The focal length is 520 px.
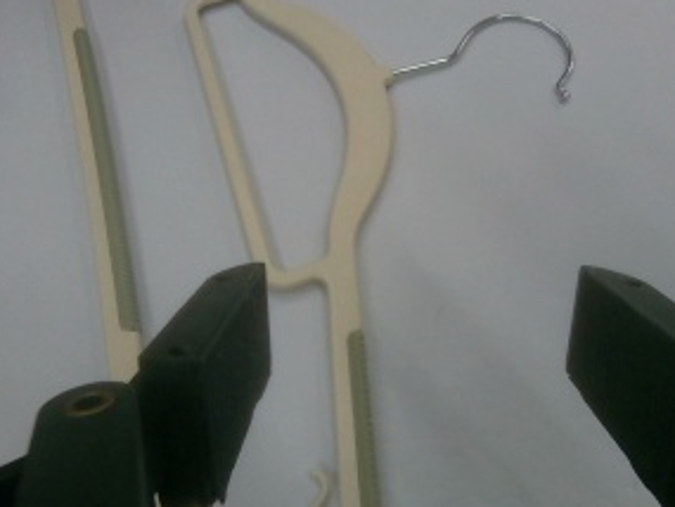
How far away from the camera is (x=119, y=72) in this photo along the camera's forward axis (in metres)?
0.235

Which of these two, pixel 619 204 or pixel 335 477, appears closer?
pixel 335 477

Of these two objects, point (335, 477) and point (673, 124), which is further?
point (673, 124)

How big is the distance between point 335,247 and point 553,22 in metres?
0.145

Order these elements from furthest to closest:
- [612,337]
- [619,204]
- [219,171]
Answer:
1. [219,171]
2. [619,204]
3. [612,337]

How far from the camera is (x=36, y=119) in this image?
23.0 cm

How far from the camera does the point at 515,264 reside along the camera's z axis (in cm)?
18.0

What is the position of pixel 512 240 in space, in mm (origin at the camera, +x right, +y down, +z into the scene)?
(64, -5, 184)

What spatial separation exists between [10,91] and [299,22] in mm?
131

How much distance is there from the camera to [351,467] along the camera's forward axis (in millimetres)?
155

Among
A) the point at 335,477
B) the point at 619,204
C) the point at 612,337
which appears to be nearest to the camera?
the point at 612,337

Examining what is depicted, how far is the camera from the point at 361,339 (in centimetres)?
17.0

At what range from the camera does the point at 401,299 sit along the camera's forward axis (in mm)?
179

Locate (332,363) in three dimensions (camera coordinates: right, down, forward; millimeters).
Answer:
(-1, 37, 172)

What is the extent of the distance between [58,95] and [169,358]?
0.209 m

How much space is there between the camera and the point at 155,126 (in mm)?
221

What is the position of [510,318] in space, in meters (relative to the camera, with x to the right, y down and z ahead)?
(0.059, 0.022, 0.172)

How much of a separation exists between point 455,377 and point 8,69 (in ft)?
0.777

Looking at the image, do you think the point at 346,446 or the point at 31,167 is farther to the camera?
the point at 31,167

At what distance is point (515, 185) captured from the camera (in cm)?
19.3

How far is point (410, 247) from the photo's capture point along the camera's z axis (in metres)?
0.187

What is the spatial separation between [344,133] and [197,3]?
10.3 cm

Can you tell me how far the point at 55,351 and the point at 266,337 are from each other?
0.125 meters
